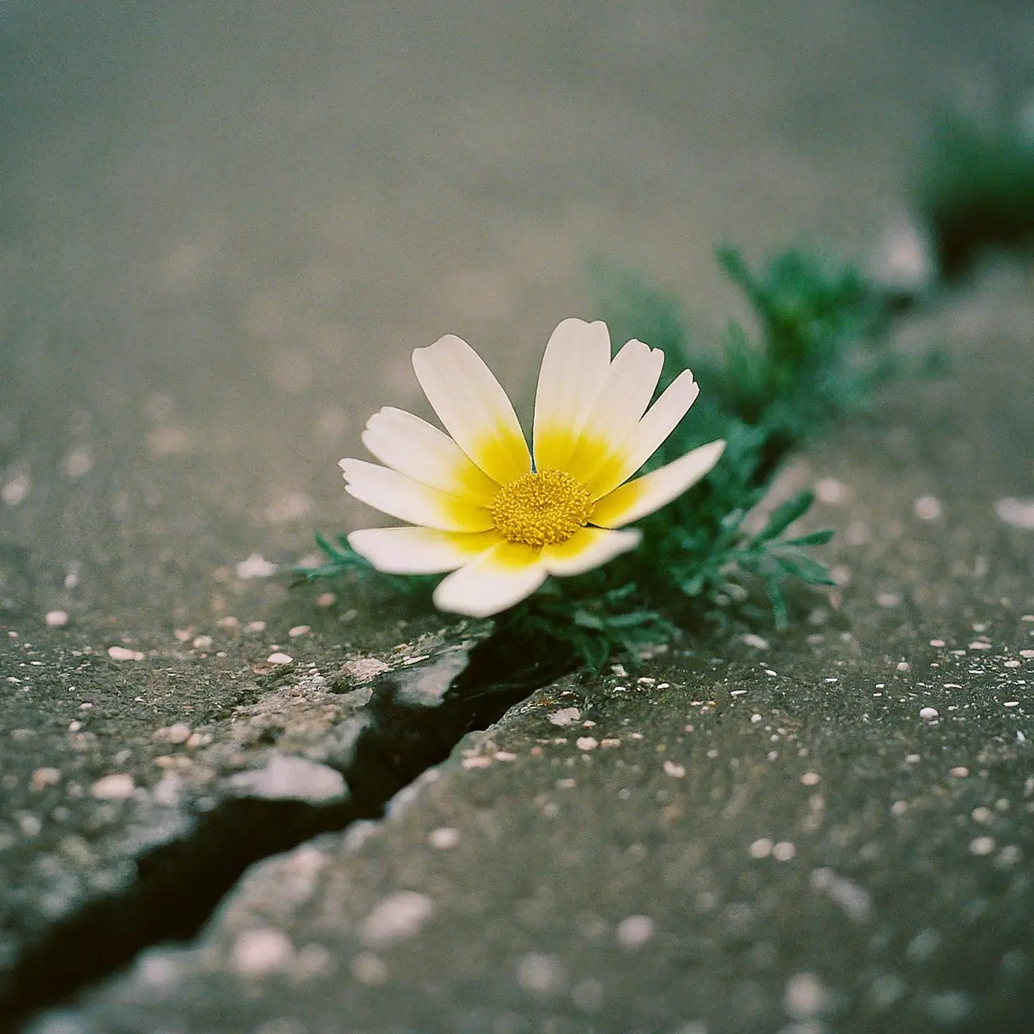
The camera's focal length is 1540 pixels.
[INFO] distant one of the small pebble seen at (x=396, y=918), the white petal seen at (x=568, y=388): the white petal
[INFO] sensor-to-yellow flower center distance: 192 mm
[INFO] 3D distance between the yellow flower center seen at (x=541, y=509) and point (x=109, y=451): 111 mm
